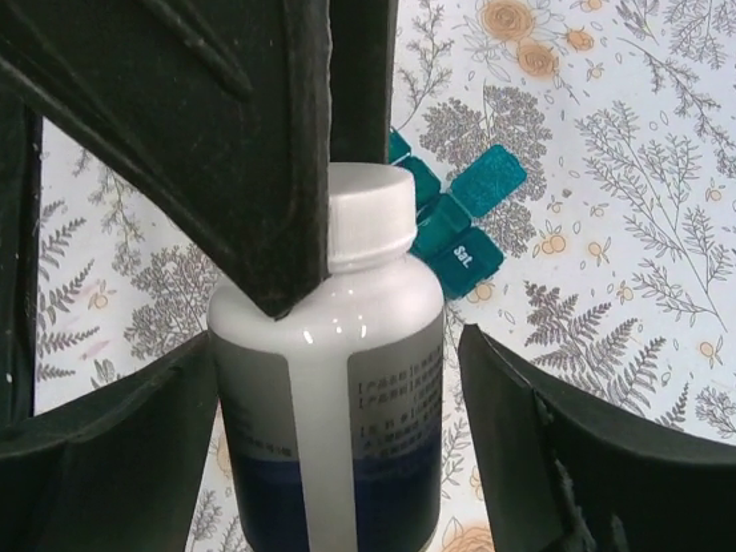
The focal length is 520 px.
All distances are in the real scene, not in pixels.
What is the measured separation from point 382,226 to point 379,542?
0.067 meters

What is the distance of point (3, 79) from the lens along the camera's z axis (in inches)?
2.72

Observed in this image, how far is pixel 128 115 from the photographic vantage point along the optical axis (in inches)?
2.98

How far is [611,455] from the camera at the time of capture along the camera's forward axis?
0.066 meters

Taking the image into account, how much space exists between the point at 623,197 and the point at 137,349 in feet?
1.055

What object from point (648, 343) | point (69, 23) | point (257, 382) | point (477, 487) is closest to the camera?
point (69, 23)

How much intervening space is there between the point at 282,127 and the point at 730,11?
472 mm

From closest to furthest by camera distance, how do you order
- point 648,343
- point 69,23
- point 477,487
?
point 69,23, point 477,487, point 648,343

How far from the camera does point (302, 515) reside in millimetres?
107

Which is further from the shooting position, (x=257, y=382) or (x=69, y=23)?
(x=257, y=382)

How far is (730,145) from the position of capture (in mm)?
368

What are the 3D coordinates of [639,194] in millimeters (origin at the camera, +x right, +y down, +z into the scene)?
(180, -54, 352)

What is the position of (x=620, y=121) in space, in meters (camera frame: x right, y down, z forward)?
(0.176, -0.107, 0.368)

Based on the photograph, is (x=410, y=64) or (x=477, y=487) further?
(x=410, y=64)

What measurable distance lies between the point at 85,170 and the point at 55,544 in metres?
0.320

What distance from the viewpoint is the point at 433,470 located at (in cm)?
11.6

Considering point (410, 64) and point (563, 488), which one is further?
point (410, 64)

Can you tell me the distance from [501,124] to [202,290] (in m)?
0.227

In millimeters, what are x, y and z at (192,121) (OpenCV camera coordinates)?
(-26, -23, 76)

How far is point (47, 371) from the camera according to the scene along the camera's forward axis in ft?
0.956

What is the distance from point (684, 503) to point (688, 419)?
0.307 m

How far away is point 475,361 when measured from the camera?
5.20 inches

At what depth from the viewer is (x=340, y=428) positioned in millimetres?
99
